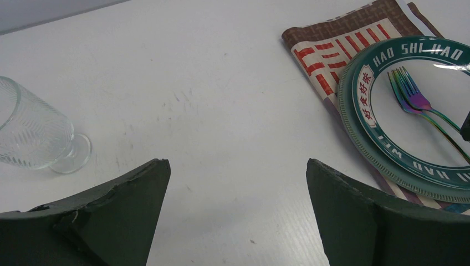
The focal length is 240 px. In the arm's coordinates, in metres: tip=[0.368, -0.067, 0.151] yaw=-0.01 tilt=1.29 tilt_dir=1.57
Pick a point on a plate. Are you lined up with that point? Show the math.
Plate: pixel (434, 58)
Where the gripper would land if lowered straight down: (240, 198)
Offset right in the picture: about 0.256 m
Offset up in the picture: about 0.176 m
Picture right, in the arm's axes = (cos(yaw), sin(yaw)) = (cos(-0.01), sin(-0.01)) = (1.000, -0.010)
Picture up, in the arm's axes = (-sin(yaw), cos(yaw)) = (0.010, 1.000)
Move = offset right * picture right + offset up * picture up = 0.256 * (1.000, -0.010) + 0.176 * (0.010, 1.000) = (0.258, 0.173) m
New position = tip + move = (0.368, -0.067) + (0.258, 0.173) = (0.626, 0.106) m
Distance to move = sqrt(0.258^2 + 0.173^2) = 0.311 m
Lined up (within 0.02 m)? 0.311 >= 0.02, so no
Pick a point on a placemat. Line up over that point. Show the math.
Placemat: pixel (323, 44)
Where the gripper would land if lowered straight down: (240, 198)
Offset right in the picture: about 0.121 m
Offset up in the picture: about 0.217 m
Picture right, in the arm's axes = (cos(yaw), sin(yaw)) = (cos(-0.01), sin(-0.01)) = (1.000, -0.010)
Picture up, in the arm's axes = (-sin(yaw), cos(yaw)) = (0.010, 1.000)
Move = offset right * picture right + offset up * picture up = 0.121 * (1.000, -0.010) + 0.217 * (0.010, 1.000) = (0.123, 0.216) m
New position = tip + move = (0.368, -0.067) + (0.123, 0.216) = (0.491, 0.149) m
Distance to move = sqrt(0.123^2 + 0.216^2) = 0.249 m
Lined up to begin with (within 0.02 m)? 0.249 >= 0.02, so no
